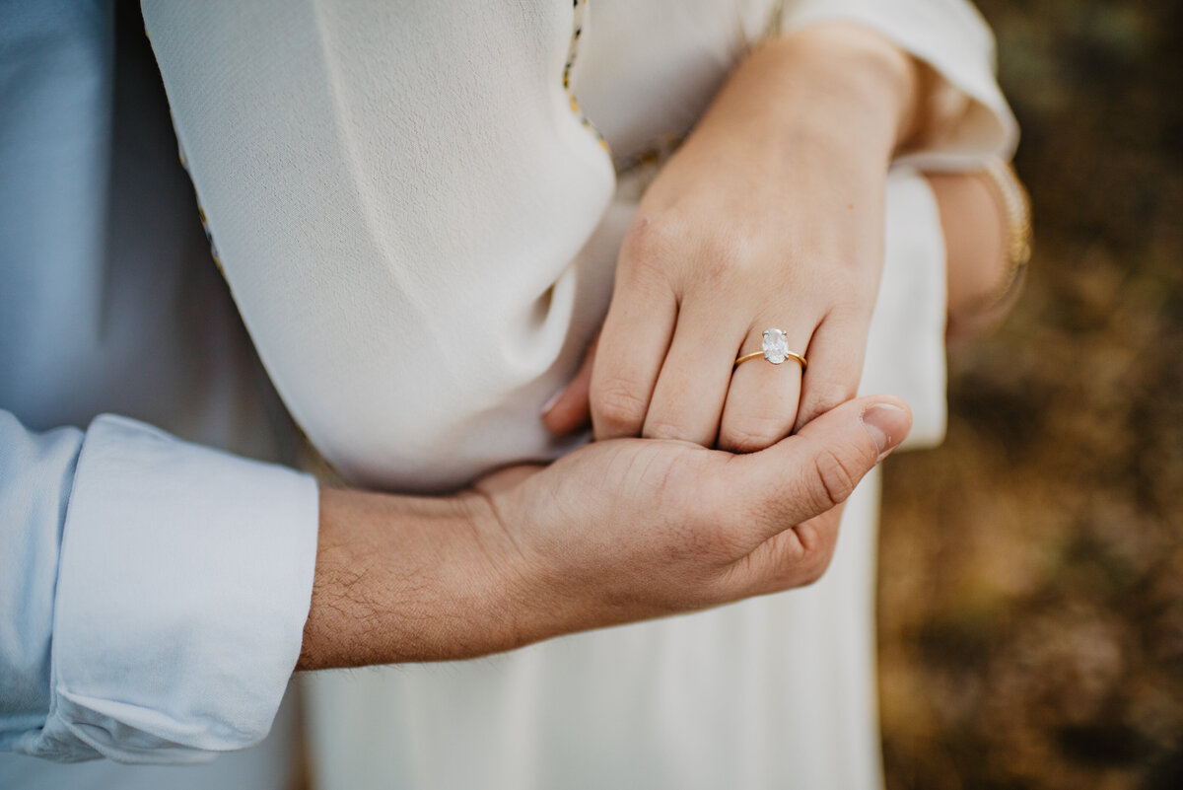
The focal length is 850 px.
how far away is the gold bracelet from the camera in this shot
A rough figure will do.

about 0.28 m

